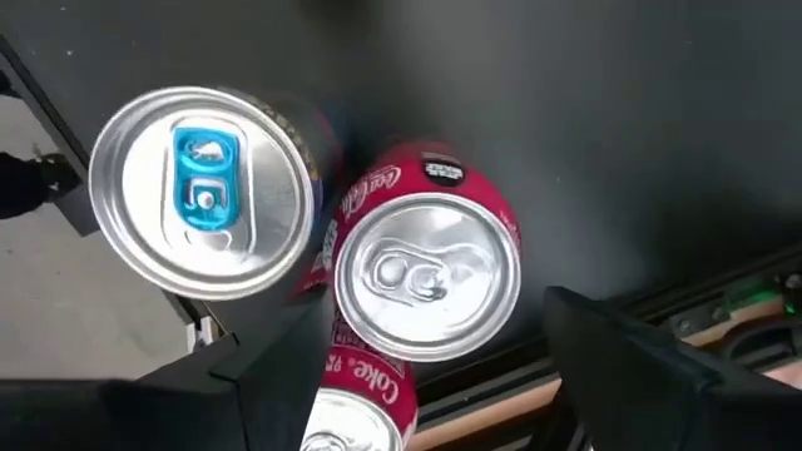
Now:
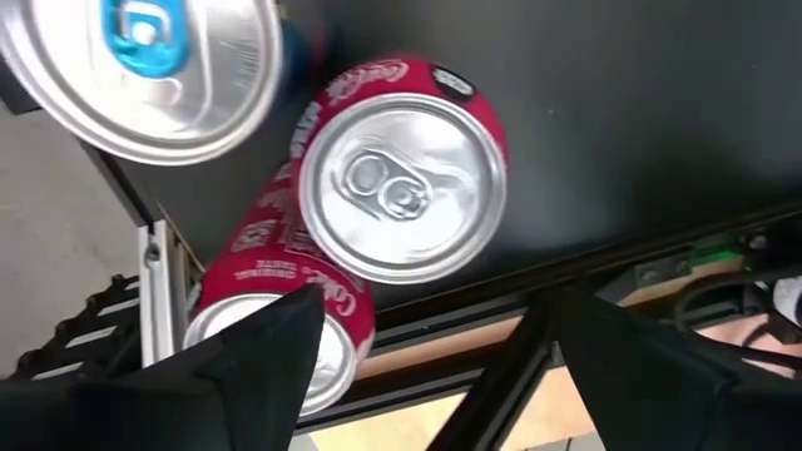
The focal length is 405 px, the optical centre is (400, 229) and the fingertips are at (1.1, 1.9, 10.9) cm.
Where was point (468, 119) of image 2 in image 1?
[465, 202]
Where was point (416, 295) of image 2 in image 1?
[454, 366]
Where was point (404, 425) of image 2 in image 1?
out of view
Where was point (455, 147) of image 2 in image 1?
[462, 227]
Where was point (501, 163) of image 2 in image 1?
[508, 233]
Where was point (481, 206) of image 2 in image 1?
[501, 274]
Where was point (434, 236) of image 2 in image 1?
[465, 308]
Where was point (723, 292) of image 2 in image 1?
[771, 336]
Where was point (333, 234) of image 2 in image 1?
[373, 326]
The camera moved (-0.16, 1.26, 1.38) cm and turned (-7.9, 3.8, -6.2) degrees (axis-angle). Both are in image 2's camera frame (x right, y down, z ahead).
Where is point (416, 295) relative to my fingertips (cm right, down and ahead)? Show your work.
Match in image 1: (454, 366)
Lens distortion: small
Corrected for the turn = (454, 366) rotated by (7.9, -3.8, 6.2) degrees = (414, 309)
Shift in y = 309 − 295 = 14 px
Pixels from centre = 309 − 229 = 80 px
Depth = (focal length × move down − pixels from centre × move ahead) / shift = (405 × 1.26 − 80 × 1.38) / 14 = (510.3 − 110.4) / 14 = 399.9 / 14 = 28.6 cm
Right of the camera = (x − centre x) × depth / focal length = (416 − 400) × 28.6 / 405 = 1.1 cm
Down from the camera = (y − centre y) × depth / focal length = (295 − 229) × 28.6 / 405 = 4.7 cm
Offset = (right, down, depth) − fingertips = (1.1, 4.7, 28.6) − (1.1, 1.9, 10.9) = (0.0, 2.8, 17.7) cm
Would closing now pinch that exact spot? no
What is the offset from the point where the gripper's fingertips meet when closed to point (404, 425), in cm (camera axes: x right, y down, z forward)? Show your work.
Match in image 1: out of view, so can't triangulate
Depth ≈ 32.5 cm
Right of the camera = (x − centre x) × depth / focal length = (404 − 400) × 32.5 / 405 = 0.3 cm
Down from the camera = (y − centre y) × depth / focal length = (425 − 229) × 32.5 / 405 = 15.7 cm
Offset = (right, down, depth) − fingertips = (0.3, 15.7, 32.5) − (1.1, 1.9, 10.9) = (-0.8, 13.8, 21.6) cm
Would closing now pinch that exact spot? no
